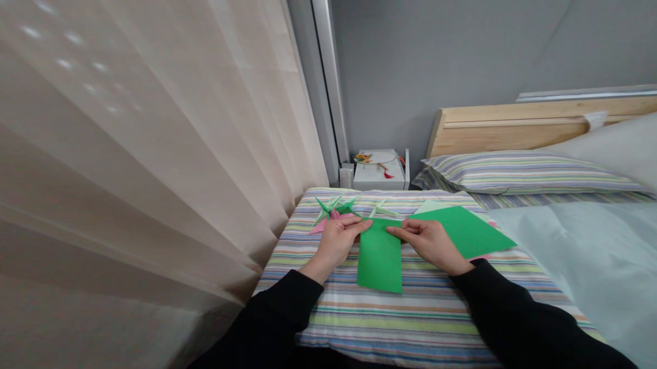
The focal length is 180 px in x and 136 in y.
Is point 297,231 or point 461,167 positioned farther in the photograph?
point 461,167

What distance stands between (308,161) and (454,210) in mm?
460

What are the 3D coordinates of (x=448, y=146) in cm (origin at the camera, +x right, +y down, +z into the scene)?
(73.2, -31.1, 100.5)

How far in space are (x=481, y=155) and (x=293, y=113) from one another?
81.6cm

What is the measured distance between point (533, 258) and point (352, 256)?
0.455 meters

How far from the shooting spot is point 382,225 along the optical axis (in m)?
0.310

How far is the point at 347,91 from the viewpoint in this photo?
1.034 metres

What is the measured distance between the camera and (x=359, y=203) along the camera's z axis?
0.483 meters

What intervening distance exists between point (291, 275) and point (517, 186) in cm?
93.4

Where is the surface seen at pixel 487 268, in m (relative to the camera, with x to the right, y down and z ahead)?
(0.232, 0.164, 0.230)

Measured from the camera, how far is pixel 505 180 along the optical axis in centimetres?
63.5

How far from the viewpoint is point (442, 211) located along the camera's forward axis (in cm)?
41.4

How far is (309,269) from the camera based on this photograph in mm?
270

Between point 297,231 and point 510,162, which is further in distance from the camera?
point 510,162

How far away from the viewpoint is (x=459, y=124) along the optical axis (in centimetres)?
91.9

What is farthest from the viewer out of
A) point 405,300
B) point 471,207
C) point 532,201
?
point 532,201

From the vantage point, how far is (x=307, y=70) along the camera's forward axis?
1.987 ft

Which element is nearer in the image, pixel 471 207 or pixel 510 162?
pixel 471 207

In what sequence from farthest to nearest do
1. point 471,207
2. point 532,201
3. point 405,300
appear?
point 532,201
point 471,207
point 405,300

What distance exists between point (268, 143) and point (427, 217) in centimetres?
42.8

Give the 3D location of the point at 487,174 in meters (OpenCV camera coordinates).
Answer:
(0.643, -0.053, 0.650)

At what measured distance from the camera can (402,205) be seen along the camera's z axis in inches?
18.05

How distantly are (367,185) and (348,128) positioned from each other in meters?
0.626
